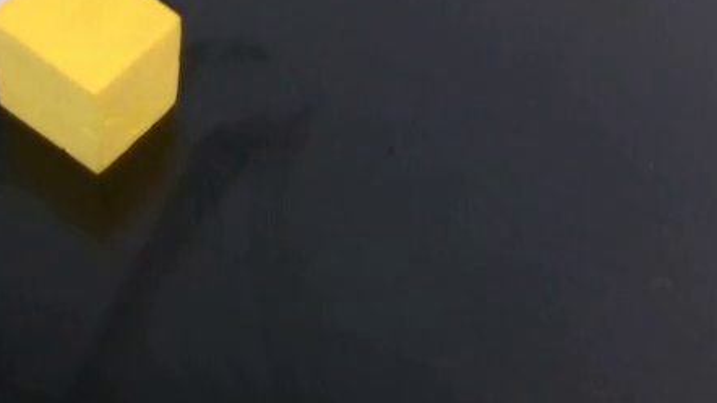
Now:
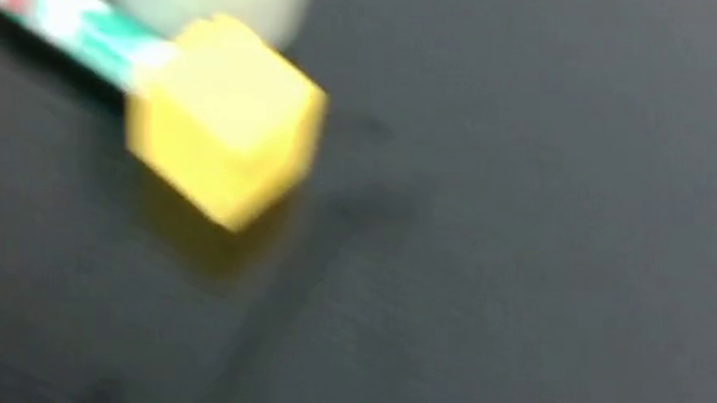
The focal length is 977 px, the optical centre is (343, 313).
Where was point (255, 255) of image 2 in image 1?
[132, 200]
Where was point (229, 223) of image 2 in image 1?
[95, 167]
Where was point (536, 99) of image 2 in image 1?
[419, 8]
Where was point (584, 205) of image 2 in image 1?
[478, 112]
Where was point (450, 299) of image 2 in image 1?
[343, 224]
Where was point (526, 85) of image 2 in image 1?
out of view
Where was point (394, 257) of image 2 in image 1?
[281, 187]
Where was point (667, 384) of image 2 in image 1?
[574, 285]
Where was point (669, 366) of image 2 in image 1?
[575, 267]
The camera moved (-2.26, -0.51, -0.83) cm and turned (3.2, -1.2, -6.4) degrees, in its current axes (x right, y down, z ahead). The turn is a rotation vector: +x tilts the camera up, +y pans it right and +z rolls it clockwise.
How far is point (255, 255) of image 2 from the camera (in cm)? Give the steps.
Same point in image 1: (132, 200)
Lens distortion: small
Without the rotation = (132, 200) rotated by (-3.2, 1.2, 6.4) degrees = (165, 234)
Parallax in x = 165 − 255 = -90 px
Pixels from centre = 165 − 343 = -178 px
Depth = (focal length × move right − pixels from centre × move ahead) ÷ parallax = (977 × (-2.26) − (-178) × (-0.83)) ÷ (-90) = (-2208.02 − 147.74) ÷ (-90) = -2355.76 ÷ (-90) = 26.2 cm
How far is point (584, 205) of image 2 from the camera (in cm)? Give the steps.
Same point in image 1: (478, 112)
Lens distortion: small
Without the rotation = (478, 112) rotated by (-3.2, 1.2, 6.4) degrees = (516, 185)
Parallax in x = 516 − 584 = -68 px
Pixels from centre = 516 − 343 = 173 px
Depth = (focal length × move right − pixels from centre × move ahead) ÷ parallax = (977 × (-2.26) − 173 × (-0.83)) ÷ (-68) = (-2208.02 − (-143.59)) ÷ (-68) = -2064.43 ÷ (-68) = 30.4 cm
